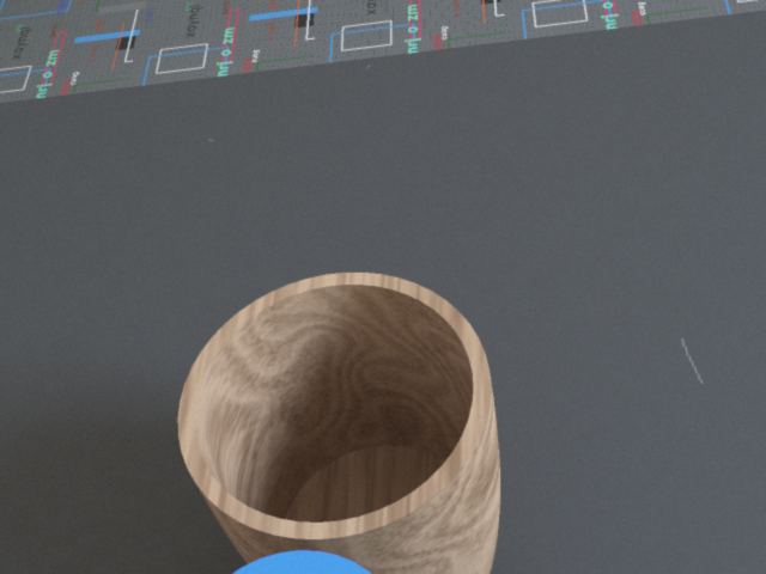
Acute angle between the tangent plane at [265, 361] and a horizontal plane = 89 deg
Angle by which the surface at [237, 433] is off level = 88 deg
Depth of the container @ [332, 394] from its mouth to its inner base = 2.3 inches
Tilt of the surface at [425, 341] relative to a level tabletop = 89 deg
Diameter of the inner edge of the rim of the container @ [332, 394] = 2.2 inches
